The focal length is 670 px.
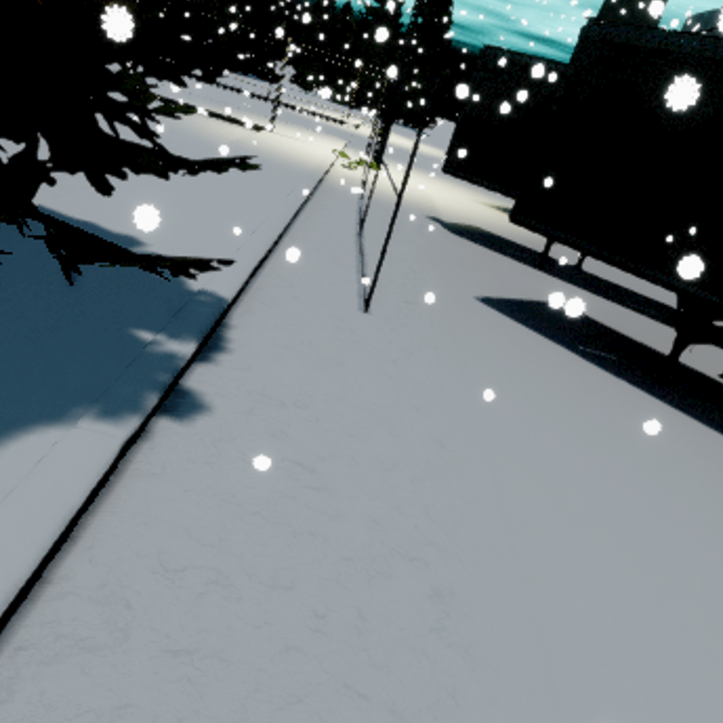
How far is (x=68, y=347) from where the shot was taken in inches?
208

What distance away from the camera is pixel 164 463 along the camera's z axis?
4418 millimetres

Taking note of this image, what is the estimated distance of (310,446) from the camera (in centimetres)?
524

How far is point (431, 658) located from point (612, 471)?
13.3 ft

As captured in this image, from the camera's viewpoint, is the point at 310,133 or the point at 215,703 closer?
the point at 215,703

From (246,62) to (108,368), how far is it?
2959mm

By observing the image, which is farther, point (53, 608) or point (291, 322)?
point (291, 322)

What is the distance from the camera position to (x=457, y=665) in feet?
11.4

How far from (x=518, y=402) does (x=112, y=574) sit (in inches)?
222

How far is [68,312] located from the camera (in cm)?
591

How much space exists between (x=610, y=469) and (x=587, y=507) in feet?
3.62

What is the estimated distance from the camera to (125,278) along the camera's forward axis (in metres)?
7.16

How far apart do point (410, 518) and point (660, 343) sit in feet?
33.3

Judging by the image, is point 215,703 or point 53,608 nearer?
point 215,703

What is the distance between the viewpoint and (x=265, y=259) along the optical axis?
1009 cm

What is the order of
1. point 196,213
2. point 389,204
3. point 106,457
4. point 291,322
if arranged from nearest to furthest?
1. point 106,457
2. point 291,322
3. point 196,213
4. point 389,204

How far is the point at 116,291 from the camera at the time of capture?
6781 millimetres

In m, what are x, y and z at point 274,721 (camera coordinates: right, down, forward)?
(-0.39, 1.61, 2.76)

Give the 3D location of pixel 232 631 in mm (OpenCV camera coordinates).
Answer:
(-655, 1360, 3180)

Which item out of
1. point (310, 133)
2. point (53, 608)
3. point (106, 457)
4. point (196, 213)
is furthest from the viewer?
point (310, 133)

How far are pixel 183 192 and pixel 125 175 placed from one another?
24.1 ft

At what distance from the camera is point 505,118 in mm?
17336

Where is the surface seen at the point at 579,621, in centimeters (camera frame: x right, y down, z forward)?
(144, 173, 433)
